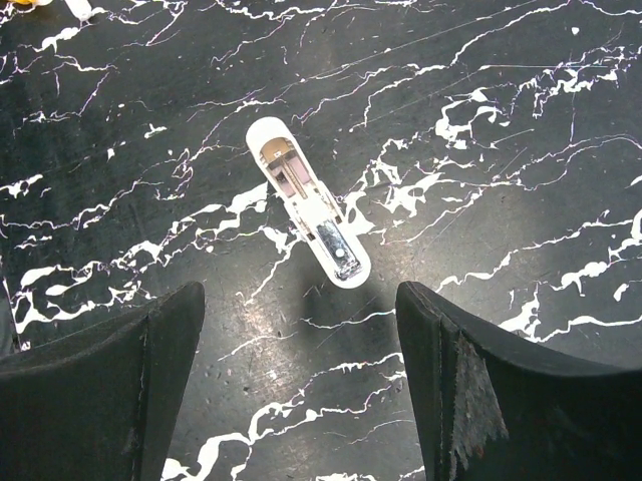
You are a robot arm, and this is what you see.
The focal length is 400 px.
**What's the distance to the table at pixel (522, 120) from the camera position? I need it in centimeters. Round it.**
25

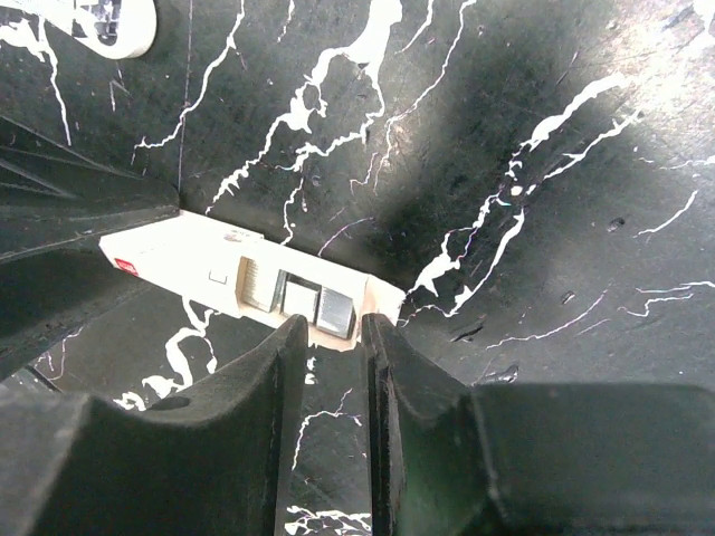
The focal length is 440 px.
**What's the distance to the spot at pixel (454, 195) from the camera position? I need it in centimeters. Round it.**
13

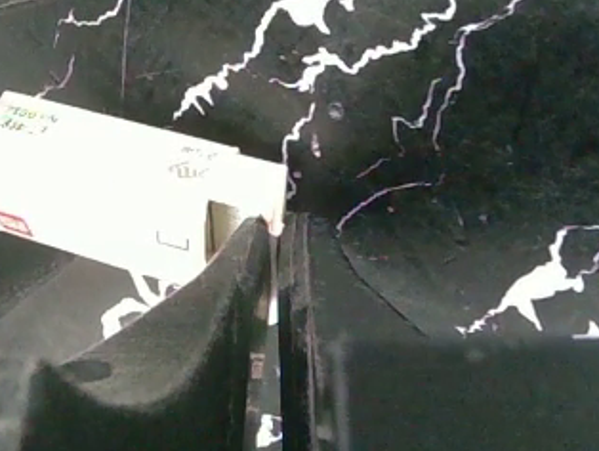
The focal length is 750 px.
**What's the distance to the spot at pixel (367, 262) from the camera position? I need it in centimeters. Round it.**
16

